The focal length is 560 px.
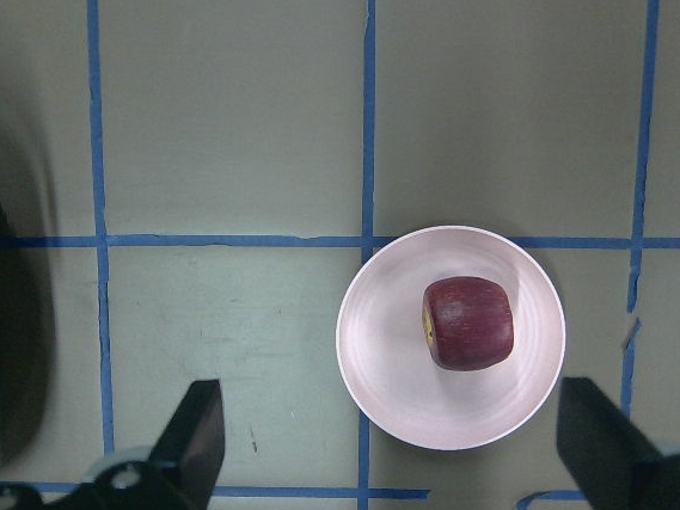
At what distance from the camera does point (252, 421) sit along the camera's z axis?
519mm

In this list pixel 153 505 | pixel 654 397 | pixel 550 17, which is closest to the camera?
pixel 153 505

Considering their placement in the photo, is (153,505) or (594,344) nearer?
(153,505)

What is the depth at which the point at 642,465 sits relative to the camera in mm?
107

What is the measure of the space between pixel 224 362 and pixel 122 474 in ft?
1.39

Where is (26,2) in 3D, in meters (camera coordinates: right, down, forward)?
(-0.269, -0.217, 0.484)

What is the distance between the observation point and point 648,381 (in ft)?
1.65

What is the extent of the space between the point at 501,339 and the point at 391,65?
9.76 inches

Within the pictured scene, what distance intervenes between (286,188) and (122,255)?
0.16m

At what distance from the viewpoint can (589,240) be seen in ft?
1.61

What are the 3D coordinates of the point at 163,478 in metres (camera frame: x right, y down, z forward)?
(-0.033, 0.042, 0.106)

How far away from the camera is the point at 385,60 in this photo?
0.48 meters

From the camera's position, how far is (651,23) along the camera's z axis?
1.543 ft

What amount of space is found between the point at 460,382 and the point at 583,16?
13.20 inches

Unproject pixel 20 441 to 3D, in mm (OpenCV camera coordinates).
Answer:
(-300, 175, 527)

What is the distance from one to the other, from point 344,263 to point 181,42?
0.24m

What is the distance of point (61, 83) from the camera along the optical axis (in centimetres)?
49.0

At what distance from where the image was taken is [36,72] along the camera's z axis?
0.49m

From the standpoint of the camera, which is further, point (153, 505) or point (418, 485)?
point (418, 485)

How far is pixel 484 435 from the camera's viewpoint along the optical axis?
0.49 meters

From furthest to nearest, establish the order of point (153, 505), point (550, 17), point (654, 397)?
1. point (654, 397)
2. point (550, 17)
3. point (153, 505)

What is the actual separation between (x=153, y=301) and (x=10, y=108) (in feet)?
0.69

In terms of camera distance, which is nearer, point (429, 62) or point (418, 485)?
point (429, 62)
